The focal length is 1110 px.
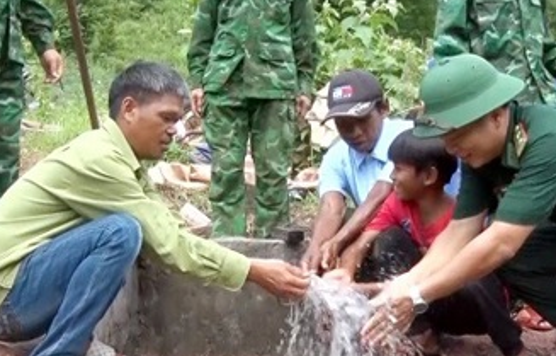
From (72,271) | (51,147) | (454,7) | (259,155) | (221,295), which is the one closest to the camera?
(72,271)

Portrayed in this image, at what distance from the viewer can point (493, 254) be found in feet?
10.6

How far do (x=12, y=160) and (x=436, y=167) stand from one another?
5.31 ft

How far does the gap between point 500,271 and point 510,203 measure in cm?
52

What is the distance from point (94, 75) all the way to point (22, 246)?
1434 centimetres

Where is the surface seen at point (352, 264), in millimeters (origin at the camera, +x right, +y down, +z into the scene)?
(260, 300, 3854)

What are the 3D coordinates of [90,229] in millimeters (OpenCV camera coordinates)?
(-527, 143, 3151)

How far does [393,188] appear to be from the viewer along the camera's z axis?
12.7ft

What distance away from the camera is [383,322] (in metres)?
3.29

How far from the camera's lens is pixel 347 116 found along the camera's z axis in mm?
3899

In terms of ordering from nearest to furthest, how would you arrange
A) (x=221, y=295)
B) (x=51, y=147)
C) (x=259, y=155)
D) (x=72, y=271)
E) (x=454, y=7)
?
(x=72, y=271)
(x=221, y=295)
(x=454, y=7)
(x=259, y=155)
(x=51, y=147)

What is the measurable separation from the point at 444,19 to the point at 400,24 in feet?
65.2

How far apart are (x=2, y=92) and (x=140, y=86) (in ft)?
3.54

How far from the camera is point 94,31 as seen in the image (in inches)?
941

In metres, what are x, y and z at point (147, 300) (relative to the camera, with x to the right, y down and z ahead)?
(-0.43, 0.40, 3.71)

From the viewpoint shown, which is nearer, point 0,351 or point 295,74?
point 0,351

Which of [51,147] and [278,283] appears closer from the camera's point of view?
[278,283]

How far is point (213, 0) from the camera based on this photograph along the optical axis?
560cm

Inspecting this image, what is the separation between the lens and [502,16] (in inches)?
176

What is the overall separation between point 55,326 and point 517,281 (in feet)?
4.99

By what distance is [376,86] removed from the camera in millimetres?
3967

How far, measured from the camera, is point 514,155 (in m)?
3.31
